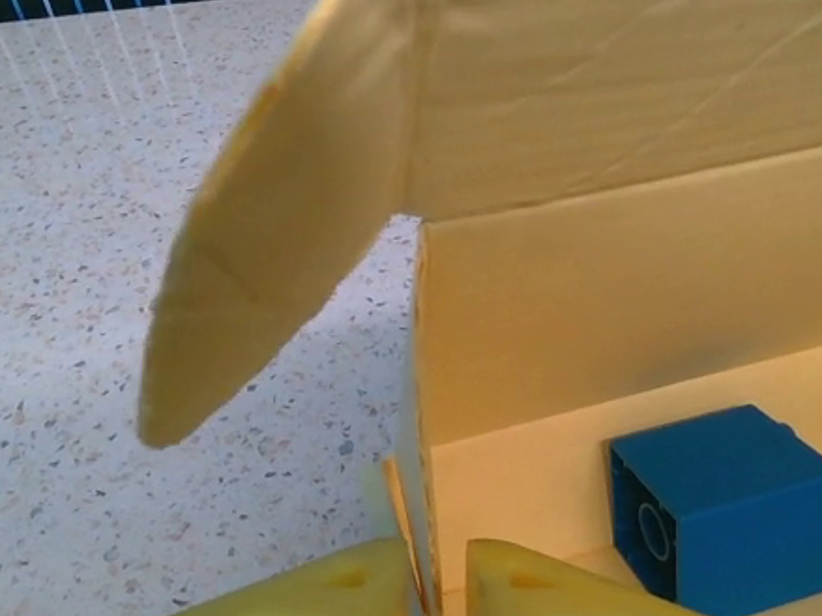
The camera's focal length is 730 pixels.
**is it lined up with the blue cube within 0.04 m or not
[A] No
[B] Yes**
[A] No

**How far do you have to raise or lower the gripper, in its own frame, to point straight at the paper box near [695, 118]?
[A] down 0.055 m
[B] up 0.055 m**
[B] up 0.055 m

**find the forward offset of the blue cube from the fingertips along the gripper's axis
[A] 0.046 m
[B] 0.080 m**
[A] 0.046 m

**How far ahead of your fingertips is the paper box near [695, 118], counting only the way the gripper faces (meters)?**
0.014 m.

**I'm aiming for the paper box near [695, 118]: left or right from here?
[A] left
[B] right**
[B] right

